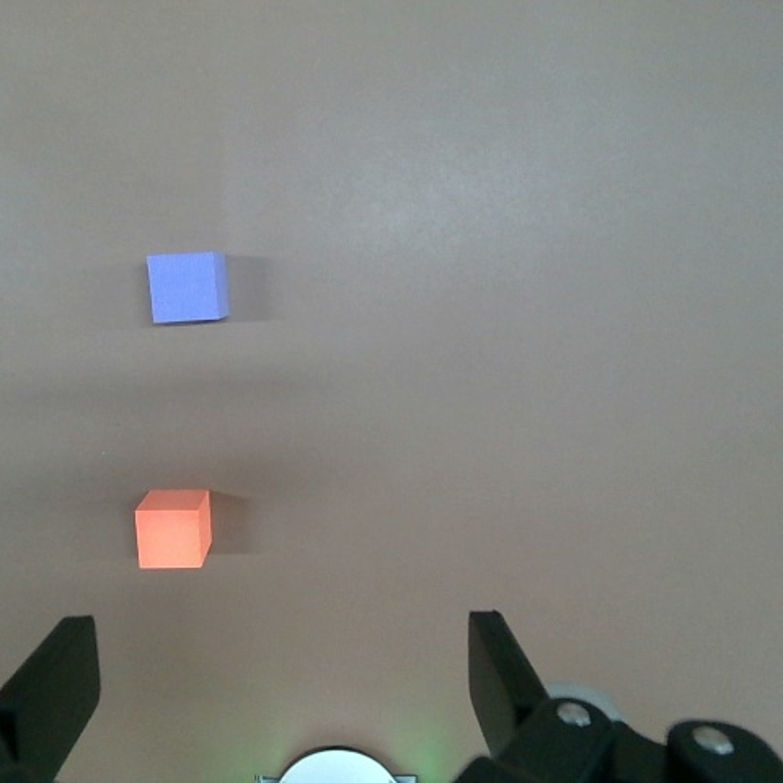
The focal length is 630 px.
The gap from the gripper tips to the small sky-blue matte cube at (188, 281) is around 44.4 cm.
